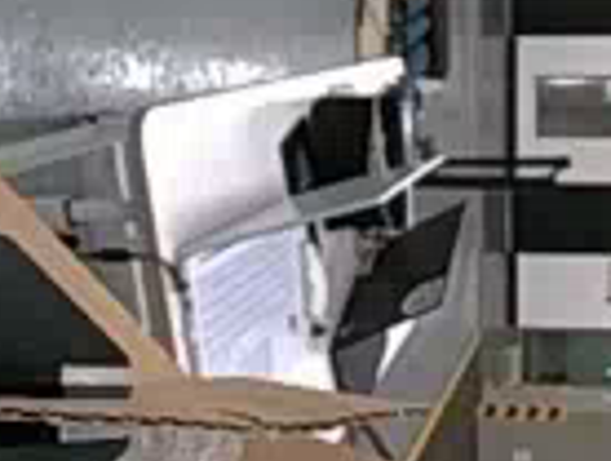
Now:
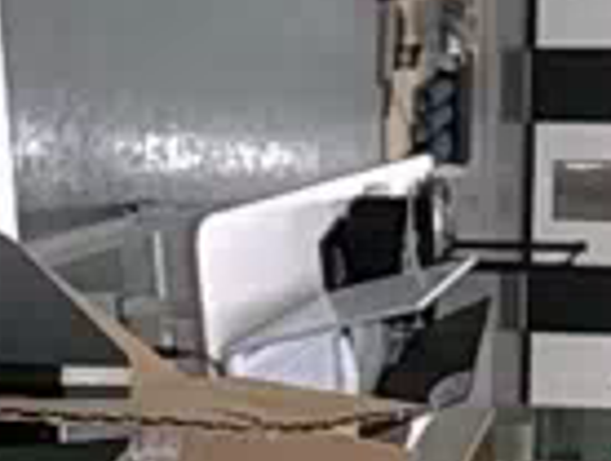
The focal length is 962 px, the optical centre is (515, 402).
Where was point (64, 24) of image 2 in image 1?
out of view
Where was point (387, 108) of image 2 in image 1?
[360, 18]
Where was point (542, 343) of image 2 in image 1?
[527, 263]
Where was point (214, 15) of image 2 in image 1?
out of view
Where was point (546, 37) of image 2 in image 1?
out of view
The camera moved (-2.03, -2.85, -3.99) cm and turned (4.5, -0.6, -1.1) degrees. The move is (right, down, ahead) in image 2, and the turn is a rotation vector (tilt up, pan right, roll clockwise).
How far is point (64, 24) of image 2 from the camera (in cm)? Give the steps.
Match in image 1: out of view, so can't triangulate
Depth by eye ≈ 212.3 cm
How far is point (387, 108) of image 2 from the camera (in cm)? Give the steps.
Match in image 1: (360, 18)
Lens distortion: small
Without the rotation = (360, 18) rotated by (-4.5, 0.6, 1.1) degrees = (381, 101)
Parallax in y = 101 − 108 = -7 px, too small to triangulate
Depth by eye ≈ 438.8 cm
